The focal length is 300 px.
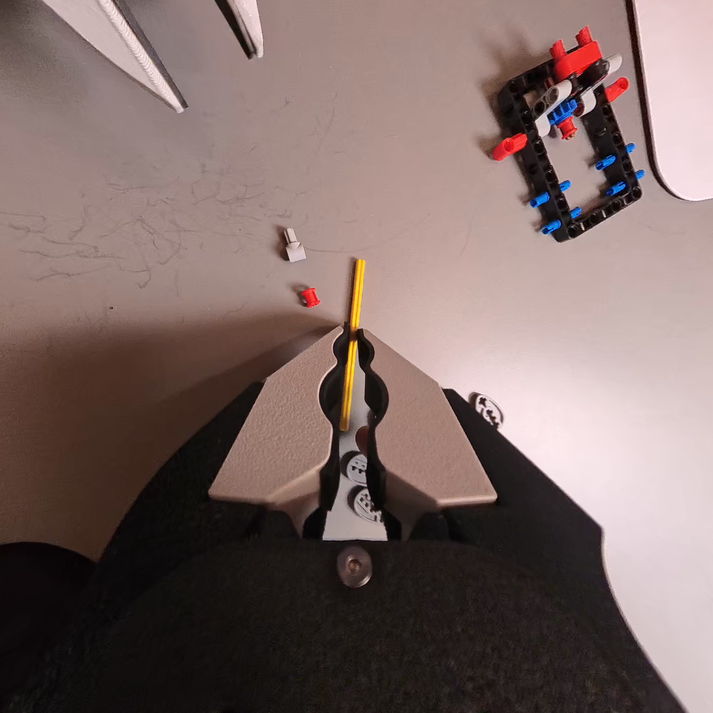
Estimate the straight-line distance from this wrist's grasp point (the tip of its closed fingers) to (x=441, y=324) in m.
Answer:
0.048

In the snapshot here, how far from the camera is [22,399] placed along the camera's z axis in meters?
0.132

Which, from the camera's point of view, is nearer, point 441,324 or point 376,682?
point 376,682

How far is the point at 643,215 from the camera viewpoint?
182mm

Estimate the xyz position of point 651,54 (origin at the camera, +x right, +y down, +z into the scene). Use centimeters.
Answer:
(17.2, -17.7, 17.5)

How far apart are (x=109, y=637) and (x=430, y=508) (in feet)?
0.184

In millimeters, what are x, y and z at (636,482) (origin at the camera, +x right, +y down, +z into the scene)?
(177, 80, 189)

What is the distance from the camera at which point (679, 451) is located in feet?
0.636

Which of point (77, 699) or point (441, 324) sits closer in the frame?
point (77, 699)

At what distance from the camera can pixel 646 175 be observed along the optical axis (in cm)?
18.1

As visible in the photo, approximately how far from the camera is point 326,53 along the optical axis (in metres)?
0.147

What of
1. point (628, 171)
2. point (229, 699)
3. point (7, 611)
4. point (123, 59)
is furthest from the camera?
point (628, 171)

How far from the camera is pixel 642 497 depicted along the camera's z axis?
0.191 metres

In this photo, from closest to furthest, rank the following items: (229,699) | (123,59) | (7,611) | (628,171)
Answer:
(229,699)
(123,59)
(7,611)
(628,171)

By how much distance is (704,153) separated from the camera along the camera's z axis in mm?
184

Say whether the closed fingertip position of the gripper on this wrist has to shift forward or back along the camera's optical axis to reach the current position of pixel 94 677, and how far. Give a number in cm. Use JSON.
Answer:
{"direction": "back", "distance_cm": 11.4}

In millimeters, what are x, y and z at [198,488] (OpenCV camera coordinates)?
(-35, 29, 65)

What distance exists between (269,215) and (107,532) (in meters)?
0.168

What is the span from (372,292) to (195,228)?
0.294 feet

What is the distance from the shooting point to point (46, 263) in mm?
131

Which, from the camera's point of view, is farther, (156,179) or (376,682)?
(156,179)

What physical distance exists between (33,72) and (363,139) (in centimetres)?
14.4

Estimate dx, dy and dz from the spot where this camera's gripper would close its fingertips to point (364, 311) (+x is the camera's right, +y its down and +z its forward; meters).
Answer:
(0.004, -0.009, 0.004)

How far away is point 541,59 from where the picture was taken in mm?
167

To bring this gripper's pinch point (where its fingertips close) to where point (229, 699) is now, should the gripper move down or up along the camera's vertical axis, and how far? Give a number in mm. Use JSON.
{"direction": "down", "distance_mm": 57}

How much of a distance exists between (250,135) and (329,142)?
3.8 cm

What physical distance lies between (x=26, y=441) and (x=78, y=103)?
15.1 cm
